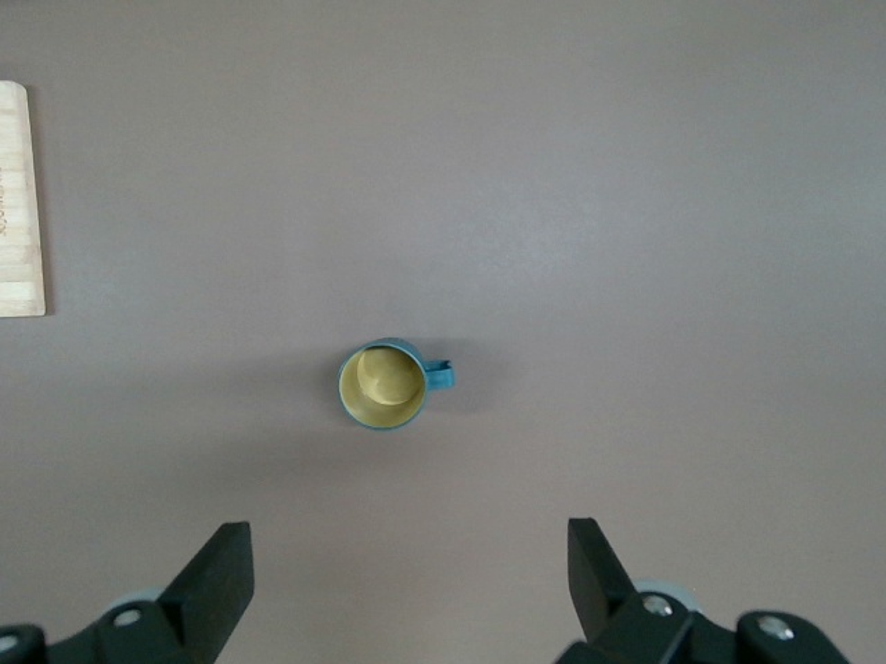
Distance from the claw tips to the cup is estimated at 415mm.
